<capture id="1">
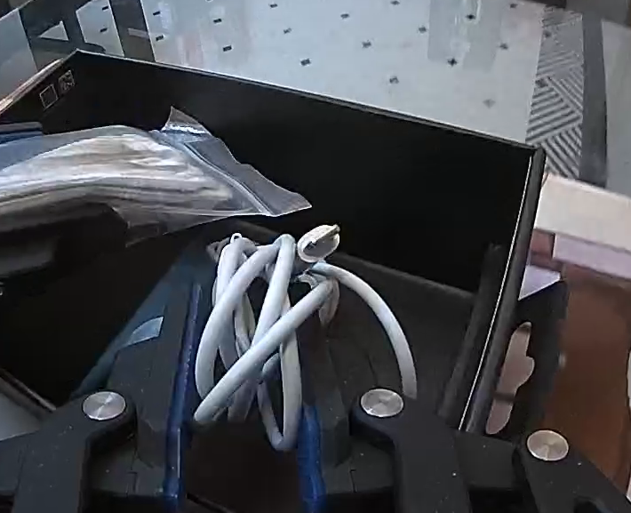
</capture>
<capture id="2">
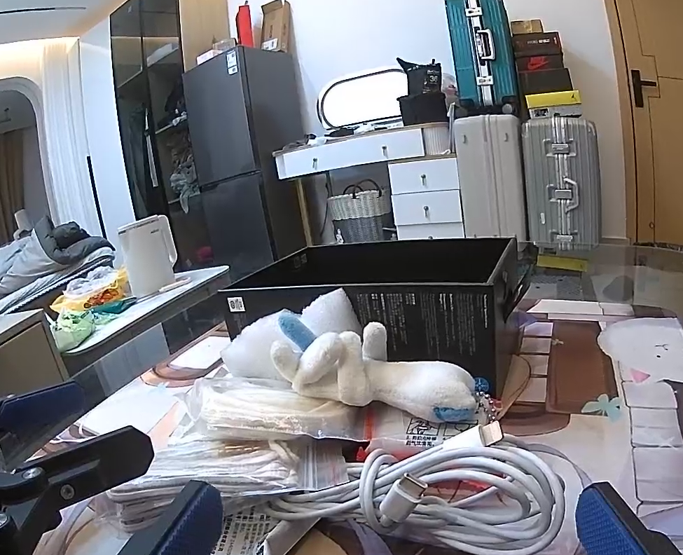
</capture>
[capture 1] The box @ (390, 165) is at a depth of 16.1 centimetres.
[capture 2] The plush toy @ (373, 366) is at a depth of 18.7 centimetres.
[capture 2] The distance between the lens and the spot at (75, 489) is 10.9 centimetres.
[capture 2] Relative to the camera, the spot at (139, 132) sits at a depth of 281.2 centimetres.
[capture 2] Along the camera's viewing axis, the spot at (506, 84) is 174.9 centimetres out.
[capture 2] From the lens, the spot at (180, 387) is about 31.8 centimetres away.
